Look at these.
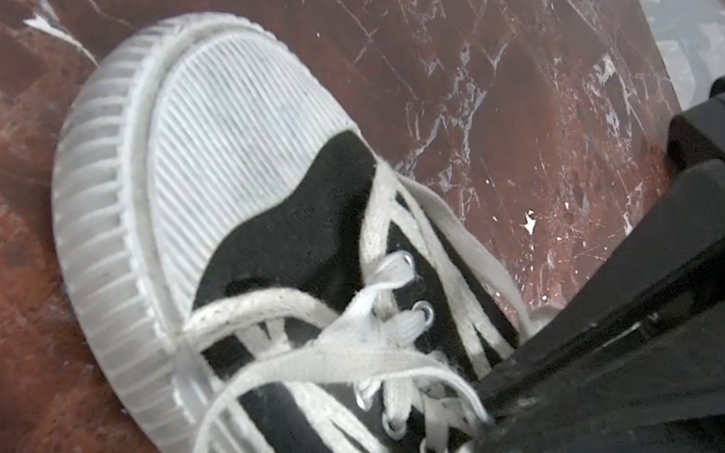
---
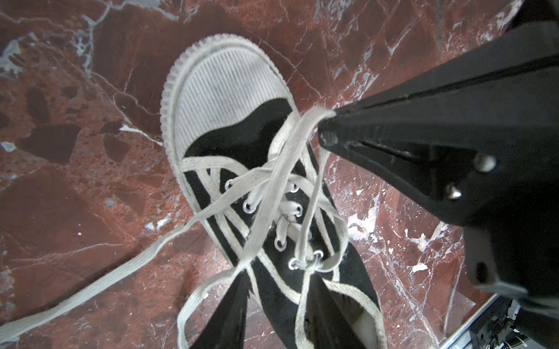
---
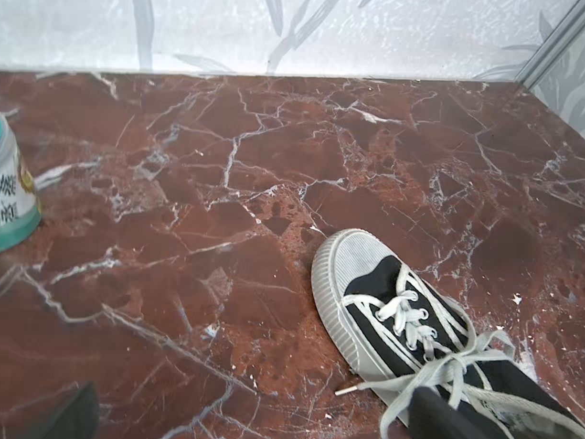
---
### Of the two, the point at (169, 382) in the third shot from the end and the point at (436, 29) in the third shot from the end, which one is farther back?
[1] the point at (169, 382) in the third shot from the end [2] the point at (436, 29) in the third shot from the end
[2] the point at (436, 29) in the third shot from the end

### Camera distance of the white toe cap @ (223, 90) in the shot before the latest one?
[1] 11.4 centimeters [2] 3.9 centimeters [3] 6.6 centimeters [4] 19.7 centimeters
[1] 11.4 centimeters

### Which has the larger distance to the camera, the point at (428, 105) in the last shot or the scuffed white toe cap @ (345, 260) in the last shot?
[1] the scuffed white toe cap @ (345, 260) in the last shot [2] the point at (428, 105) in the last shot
[2] the point at (428, 105) in the last shot

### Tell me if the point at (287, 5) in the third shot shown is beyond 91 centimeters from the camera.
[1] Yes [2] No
[2] No

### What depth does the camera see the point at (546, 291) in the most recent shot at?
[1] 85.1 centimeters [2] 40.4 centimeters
[2] 40.4 centimeters

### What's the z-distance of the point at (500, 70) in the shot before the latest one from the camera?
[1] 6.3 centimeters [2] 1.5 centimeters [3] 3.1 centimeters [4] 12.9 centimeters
[1] 6.3 centimeters

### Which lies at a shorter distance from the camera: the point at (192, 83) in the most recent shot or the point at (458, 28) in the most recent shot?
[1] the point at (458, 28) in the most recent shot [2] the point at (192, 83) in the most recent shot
[2] the point at (192, 83) in the most recent shot

